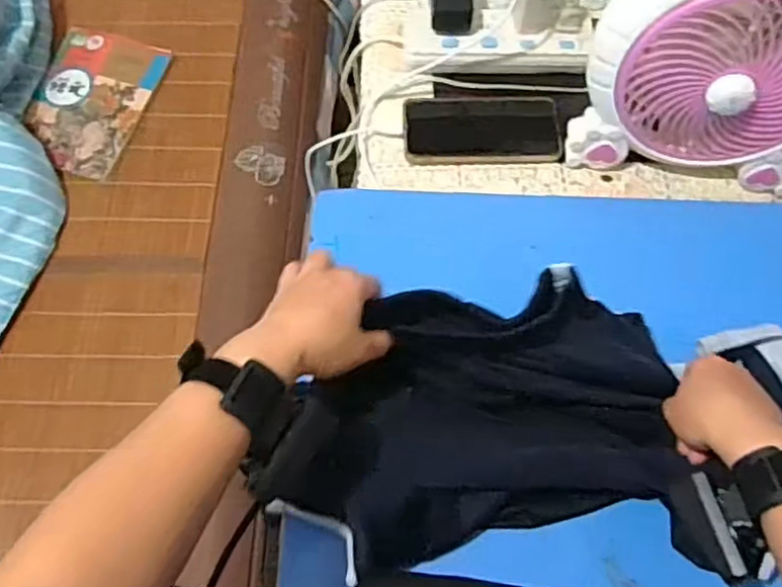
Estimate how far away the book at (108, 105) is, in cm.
111.6
